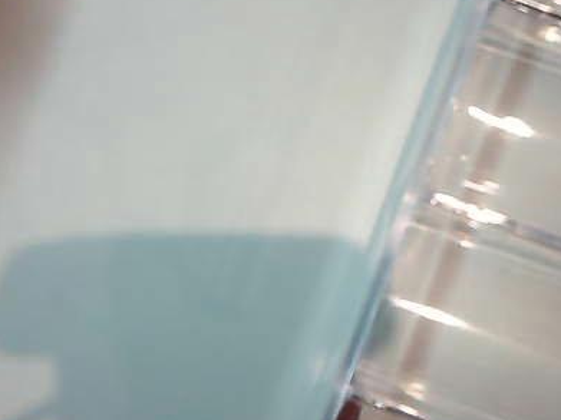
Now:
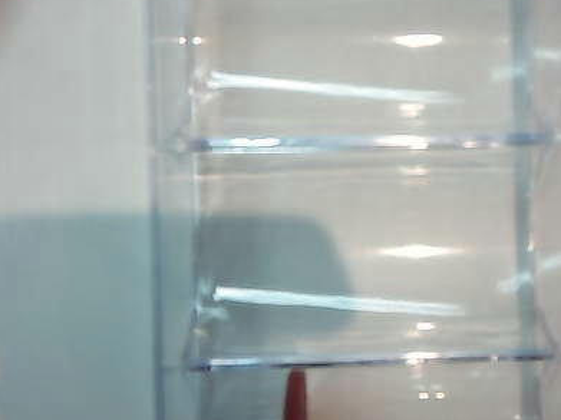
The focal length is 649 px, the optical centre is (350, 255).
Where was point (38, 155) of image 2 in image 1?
[80, 195]
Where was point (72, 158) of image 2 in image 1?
[111, 196]
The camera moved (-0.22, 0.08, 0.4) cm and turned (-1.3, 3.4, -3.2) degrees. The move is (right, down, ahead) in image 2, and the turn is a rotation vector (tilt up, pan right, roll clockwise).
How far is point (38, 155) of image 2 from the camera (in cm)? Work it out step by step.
Same point in image 1: (80, 195)
Lens distortion: small
Corrected for the turn = (80, 195) rotated by (1.3, -3.4, 3.2) degrees = (37, 162)
Shift in y = 162 − 155 = 7 px, too small to triangulate
Depth ≈ 13.2 cm
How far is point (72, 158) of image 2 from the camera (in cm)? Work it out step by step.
Same point in image 1: (111, 196)
Lens distortion: small
Corrected for the turn = (111, 196) rotated by (1.3, -3.4, 3.2) degrees = (70, 165)
Shift in y = 165 − 158 = 7 px, too small to triangulate
Depth ≈ 13.3 cm
